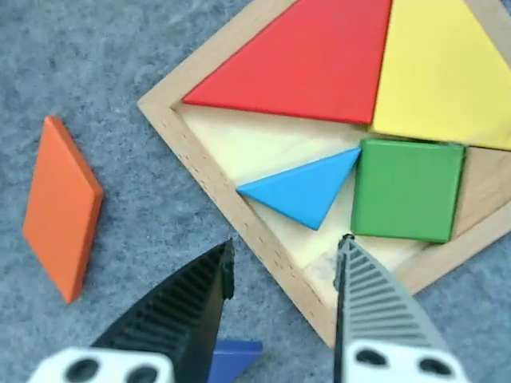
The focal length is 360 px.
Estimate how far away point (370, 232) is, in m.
0.131
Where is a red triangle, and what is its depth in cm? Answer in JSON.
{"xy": [307, 60], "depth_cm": 12.4}
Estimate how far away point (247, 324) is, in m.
0.151
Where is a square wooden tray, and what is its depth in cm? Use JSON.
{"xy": [209, 191], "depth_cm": 14.0}
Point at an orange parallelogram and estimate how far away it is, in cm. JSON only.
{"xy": [63, 207], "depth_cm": 13.9}
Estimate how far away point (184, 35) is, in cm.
13.4
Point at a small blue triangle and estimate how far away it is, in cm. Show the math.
Pixel: (307, 191)
Edges: (297, 167), (318, 228)
Span in the image = √((318 − 297)² + (228 − 167)²) = 65 px
Physical span ≈ 2.4 cm
Distance from the camera = focal length × physical span / span in the image = 360 × 2.4 / 65 = 13.3 cm
